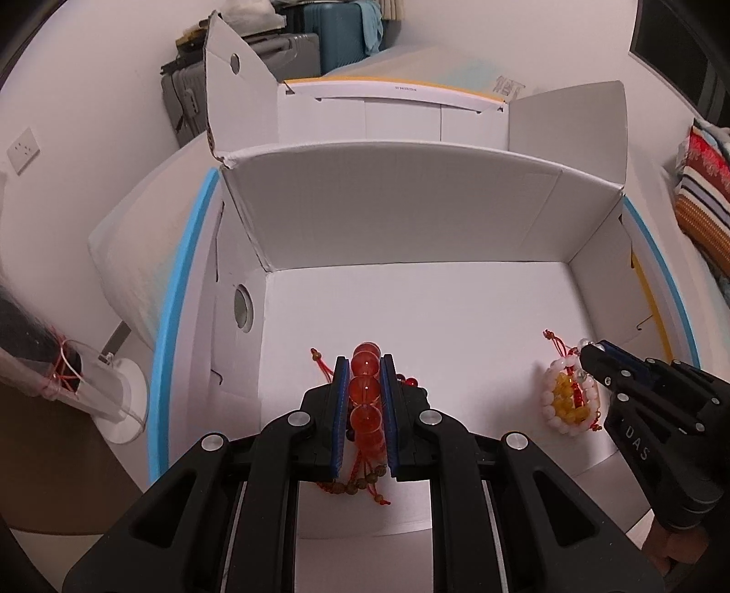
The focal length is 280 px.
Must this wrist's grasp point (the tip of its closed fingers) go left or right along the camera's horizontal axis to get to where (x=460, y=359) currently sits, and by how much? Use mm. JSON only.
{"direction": "right", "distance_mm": 77}

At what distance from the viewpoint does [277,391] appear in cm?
19.5

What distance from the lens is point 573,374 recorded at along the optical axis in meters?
0.197

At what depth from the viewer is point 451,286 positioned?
0.794 ft

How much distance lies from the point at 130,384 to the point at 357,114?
3.215ft

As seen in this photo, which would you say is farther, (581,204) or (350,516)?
(581,204)

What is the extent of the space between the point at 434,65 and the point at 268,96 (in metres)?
0.812

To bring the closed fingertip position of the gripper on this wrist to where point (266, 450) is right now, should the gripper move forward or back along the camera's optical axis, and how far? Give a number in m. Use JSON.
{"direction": "back", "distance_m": 0.071}

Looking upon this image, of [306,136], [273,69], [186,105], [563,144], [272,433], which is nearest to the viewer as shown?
[272,433]

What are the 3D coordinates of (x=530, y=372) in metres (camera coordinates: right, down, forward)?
(0.143, 0.062, 0.204)

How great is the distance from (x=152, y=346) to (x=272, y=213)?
227mm

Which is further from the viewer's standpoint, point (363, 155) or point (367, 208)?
point (367, 208)

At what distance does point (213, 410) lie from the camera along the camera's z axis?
12.0 centimetres

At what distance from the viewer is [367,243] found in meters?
0.223

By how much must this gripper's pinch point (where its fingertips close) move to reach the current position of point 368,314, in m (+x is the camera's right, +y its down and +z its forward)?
(0.005, -0.023, 0.097)

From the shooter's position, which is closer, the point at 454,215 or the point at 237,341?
the point at 237,341

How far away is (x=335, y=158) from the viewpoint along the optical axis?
0.497ft

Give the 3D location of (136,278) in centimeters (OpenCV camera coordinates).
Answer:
(-26.1, -2.4, 24.4)

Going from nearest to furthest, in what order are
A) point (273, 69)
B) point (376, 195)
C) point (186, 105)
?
point (376, 195) < point (186, 105) < point (273, 69)

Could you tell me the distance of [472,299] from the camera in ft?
0.776

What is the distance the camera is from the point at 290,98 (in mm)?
299

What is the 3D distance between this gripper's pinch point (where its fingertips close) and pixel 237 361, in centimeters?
8.6

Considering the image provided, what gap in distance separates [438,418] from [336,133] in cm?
36.9

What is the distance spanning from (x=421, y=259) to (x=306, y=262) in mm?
102

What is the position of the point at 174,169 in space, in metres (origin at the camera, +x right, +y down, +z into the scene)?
(-0.290, -0.200, 0.323)

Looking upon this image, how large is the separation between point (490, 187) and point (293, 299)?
0.179 m

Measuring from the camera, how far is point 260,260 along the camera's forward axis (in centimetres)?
22.3
